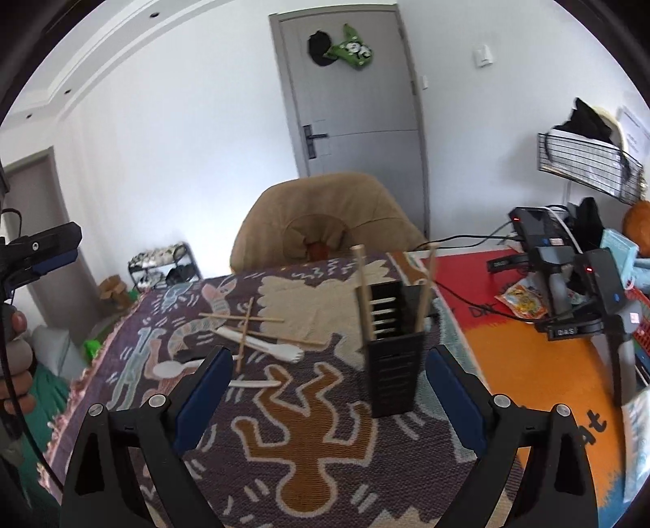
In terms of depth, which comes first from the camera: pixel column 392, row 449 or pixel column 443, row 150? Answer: Pixel column 392, row 449
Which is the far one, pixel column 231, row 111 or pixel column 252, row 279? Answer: Pixel column 231, row 111
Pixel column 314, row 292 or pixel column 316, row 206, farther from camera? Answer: Pixel column 316, row 206
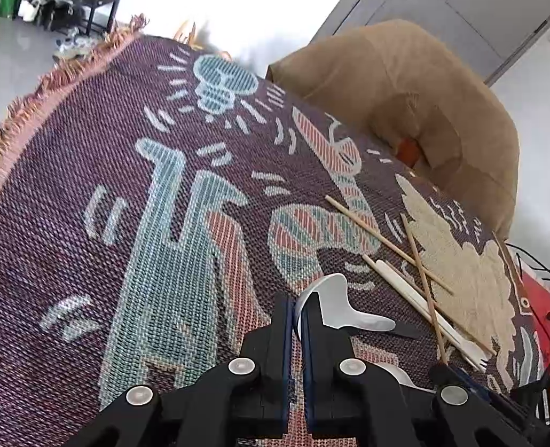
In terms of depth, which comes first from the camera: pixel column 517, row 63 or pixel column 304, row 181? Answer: Pixel column 304, row 181
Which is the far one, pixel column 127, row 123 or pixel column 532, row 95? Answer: Pixel column 532, row 95
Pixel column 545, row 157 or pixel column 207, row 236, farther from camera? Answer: Pixel column 545, row 157
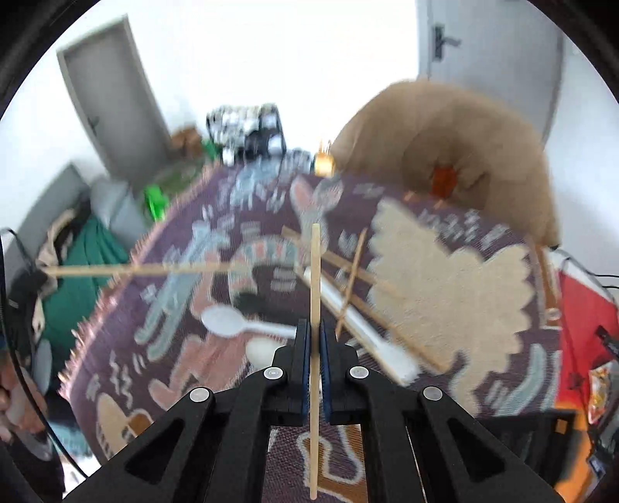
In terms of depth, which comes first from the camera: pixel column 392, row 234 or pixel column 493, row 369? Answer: Pixel column 493, row 369
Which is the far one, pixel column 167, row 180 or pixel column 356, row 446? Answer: Pixel column 167, row 180
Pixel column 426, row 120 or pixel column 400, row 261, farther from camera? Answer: Pixel column 426, row 120
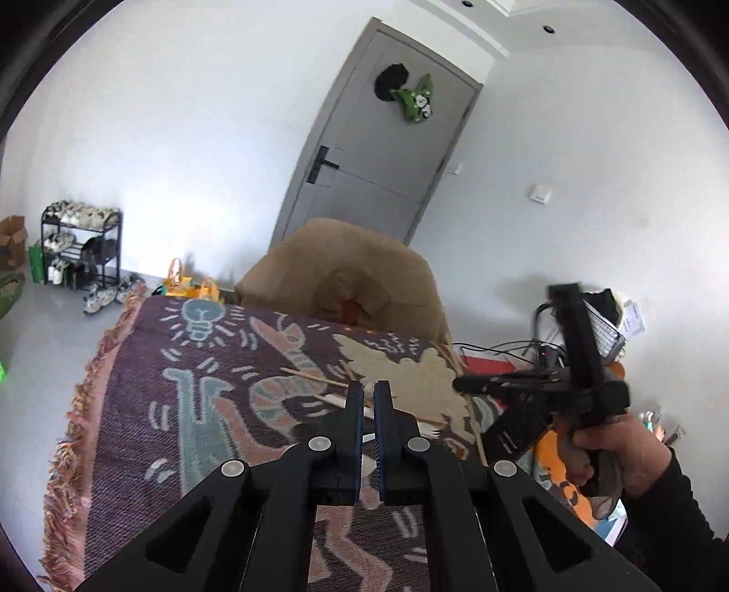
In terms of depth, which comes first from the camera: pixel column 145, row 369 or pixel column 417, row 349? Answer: Pixel column 145, row 369
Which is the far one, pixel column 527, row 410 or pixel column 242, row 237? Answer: Pixel column 242, row 237
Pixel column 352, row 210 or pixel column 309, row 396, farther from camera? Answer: Pixel column 352, row 210
